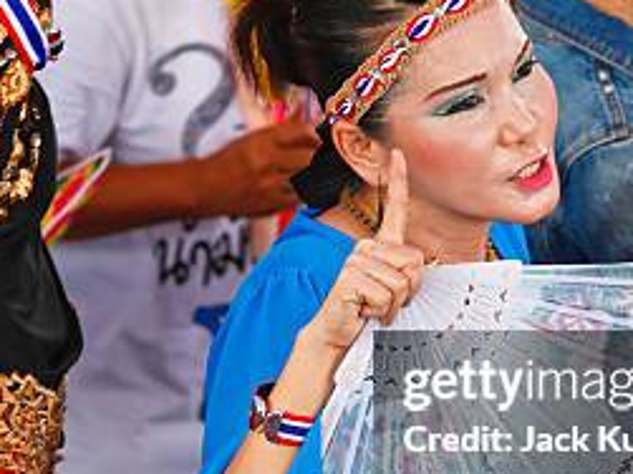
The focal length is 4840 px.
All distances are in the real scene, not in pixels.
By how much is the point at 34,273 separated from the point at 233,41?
2.01ft

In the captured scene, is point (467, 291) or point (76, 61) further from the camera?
point (76, 61)

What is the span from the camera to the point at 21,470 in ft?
18.2

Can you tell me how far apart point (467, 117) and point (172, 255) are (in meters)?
2.85

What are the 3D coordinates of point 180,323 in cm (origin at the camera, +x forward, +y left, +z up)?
(850, 24, -15)

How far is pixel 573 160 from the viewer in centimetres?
703

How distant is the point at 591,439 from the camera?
5.92m

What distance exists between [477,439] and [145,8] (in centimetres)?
265

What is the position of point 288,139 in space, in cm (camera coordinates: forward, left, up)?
(801, 5, 16)

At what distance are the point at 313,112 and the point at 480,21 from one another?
2.83m

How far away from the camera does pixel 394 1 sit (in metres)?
5.71

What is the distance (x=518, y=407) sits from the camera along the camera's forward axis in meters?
5.84

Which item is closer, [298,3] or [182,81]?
[298,3]

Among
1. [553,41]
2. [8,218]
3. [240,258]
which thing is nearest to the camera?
[8,218]

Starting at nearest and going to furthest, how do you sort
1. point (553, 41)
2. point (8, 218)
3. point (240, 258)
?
point (8, 218)
point (553, 41)
point (240, 258)

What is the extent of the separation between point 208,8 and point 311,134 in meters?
0.46

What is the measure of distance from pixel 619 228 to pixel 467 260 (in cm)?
111

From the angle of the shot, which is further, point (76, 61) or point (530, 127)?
point (76, 61)

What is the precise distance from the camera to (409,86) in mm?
5639

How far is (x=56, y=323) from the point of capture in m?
5.66

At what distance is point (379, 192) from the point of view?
19.1 feet

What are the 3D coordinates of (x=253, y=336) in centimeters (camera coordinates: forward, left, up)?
(564, 7, -12)

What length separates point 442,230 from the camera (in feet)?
19.1
